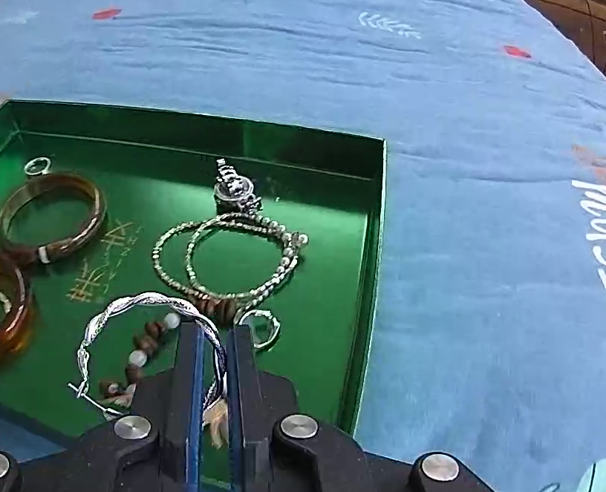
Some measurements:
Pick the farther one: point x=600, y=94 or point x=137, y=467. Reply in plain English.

Point x=600, y=94, I'd say.

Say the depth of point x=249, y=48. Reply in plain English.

Its depth is about 18.1 inches.

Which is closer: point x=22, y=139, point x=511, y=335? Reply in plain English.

Point x=511, y=335.

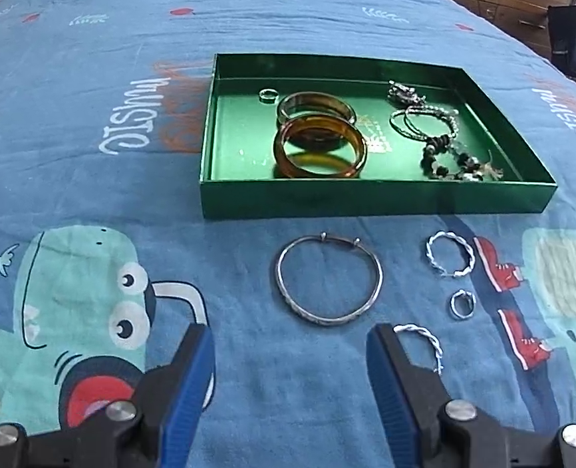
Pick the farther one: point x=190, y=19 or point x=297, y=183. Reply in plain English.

Point x=190, y=19, I'd say.

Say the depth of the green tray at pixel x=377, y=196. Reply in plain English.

Its depth is about 11.5 inches.

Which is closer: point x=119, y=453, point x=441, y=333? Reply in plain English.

Point x=119, y=453.

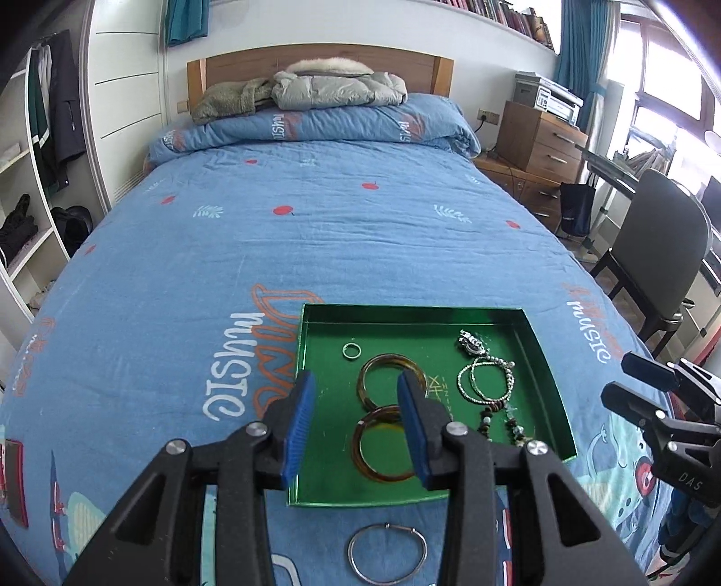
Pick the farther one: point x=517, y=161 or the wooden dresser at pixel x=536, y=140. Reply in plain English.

Point x=517, y=161, I'd say.

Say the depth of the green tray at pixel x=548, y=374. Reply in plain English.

Its depth is about 10.8 inches.

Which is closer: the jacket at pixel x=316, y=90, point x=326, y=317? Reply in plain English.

Point x=326, y=317.

